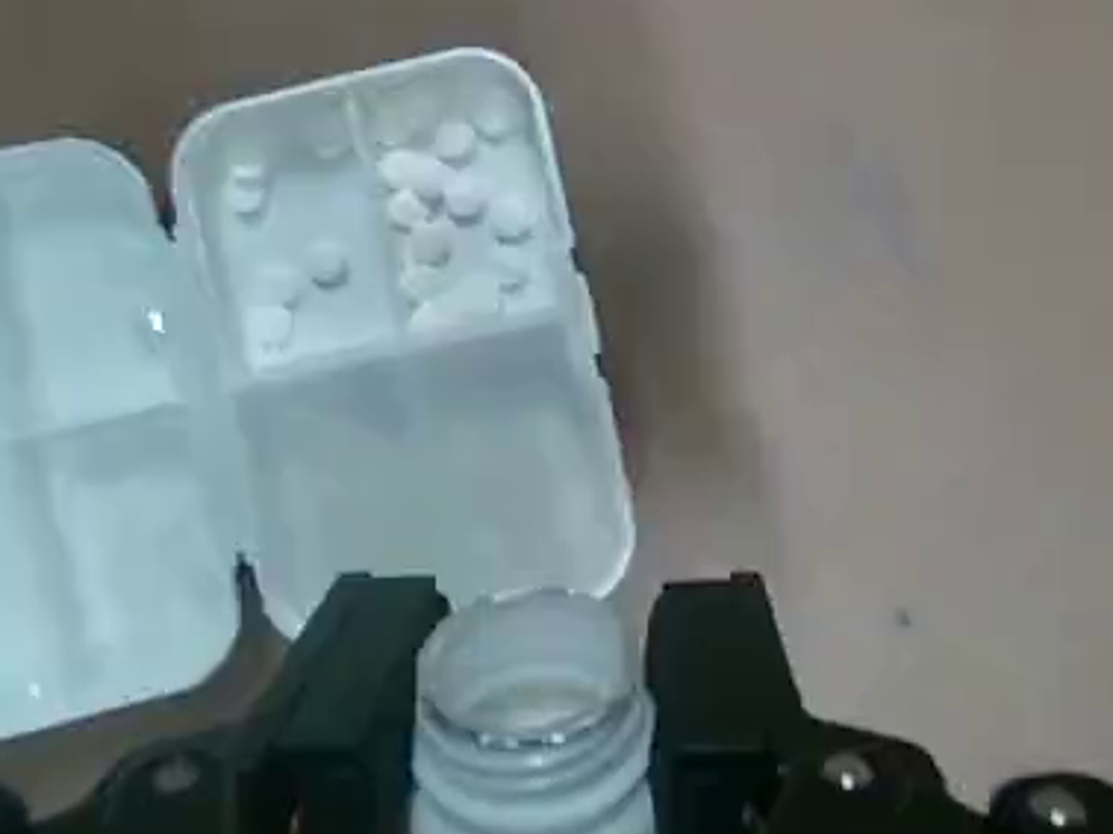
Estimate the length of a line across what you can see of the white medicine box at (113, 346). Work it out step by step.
Actual span ≈ 10.8 cm
Edges: (64, 140), (194, 684)
Span in pixels = √((194 - 64)² + (684 - 140)²) = 559 px
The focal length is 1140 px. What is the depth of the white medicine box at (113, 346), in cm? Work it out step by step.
Distance = focal length × actual span / span in pixels = 1140 × 10.8 / 559 = 22.0 cm
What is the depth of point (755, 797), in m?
0.11
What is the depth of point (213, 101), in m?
0.24
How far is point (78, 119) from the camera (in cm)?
23.4
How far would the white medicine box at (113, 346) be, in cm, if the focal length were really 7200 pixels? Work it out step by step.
Distance = focal length × actual span / span in pixels = 7200 × 10.8 / 559 = 139.1 cm
